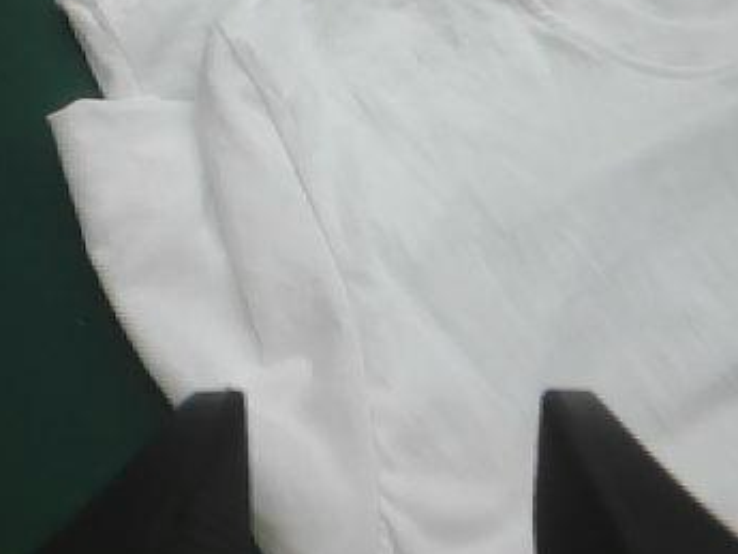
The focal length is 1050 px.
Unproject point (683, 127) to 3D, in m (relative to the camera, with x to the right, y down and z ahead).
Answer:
(0.118, -0.056, 0.392)

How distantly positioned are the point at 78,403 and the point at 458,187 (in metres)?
0.15

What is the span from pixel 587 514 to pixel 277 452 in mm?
267

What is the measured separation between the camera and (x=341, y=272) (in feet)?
1.22

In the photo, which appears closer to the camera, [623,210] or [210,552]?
[210,552]

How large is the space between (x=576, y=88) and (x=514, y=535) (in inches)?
6.37

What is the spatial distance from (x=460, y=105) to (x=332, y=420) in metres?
0.12

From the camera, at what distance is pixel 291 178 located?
37.4cm

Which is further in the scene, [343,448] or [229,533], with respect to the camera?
[343,448]

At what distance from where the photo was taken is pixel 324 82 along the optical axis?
38.2 cm

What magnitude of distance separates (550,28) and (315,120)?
3.84 inches

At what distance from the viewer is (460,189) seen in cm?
38.0

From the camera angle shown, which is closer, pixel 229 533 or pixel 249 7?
pixel 229 533

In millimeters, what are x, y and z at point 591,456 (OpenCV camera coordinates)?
(21, 17, 100)

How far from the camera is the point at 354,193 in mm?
376

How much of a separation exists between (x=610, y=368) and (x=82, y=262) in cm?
18.6

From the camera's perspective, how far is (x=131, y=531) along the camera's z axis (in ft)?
0.29

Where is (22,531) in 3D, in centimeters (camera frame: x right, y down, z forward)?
(-10.9, 8.0, 34.6)

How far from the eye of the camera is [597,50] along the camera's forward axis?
395mm

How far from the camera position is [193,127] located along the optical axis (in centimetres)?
37.1

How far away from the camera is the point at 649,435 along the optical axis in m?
0.37
